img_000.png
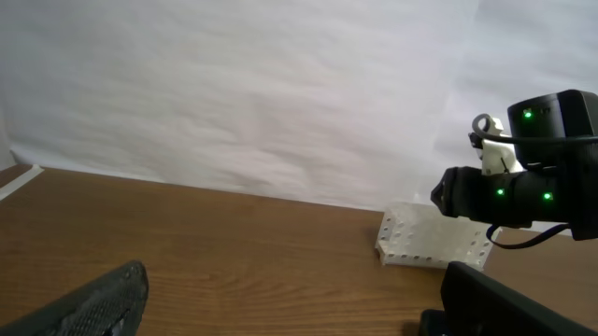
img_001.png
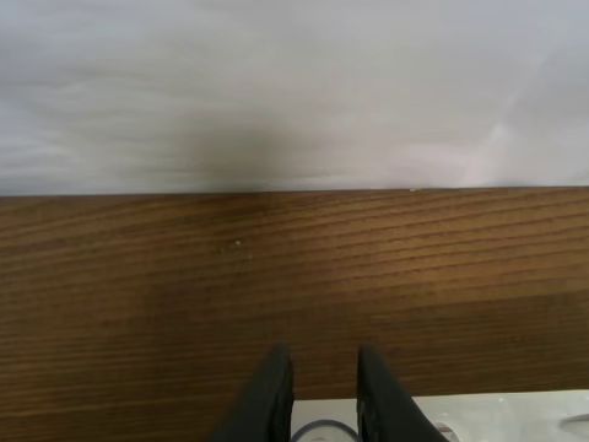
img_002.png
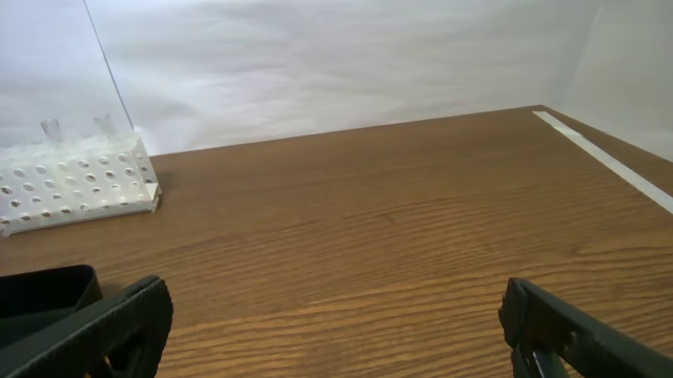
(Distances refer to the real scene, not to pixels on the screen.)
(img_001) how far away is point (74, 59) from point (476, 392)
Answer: 249 millimeters
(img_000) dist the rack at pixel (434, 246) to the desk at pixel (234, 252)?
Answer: Just about 330 millimeters.
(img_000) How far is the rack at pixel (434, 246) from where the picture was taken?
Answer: The rack at pixel (434, 246) sits about 502 millimeters away.
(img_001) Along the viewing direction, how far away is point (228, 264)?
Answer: 239 millimeters, roughly.
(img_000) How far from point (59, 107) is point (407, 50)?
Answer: It's about 690 millimeters.
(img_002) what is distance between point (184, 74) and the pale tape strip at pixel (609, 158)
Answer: Straight line: 655 millimeters.
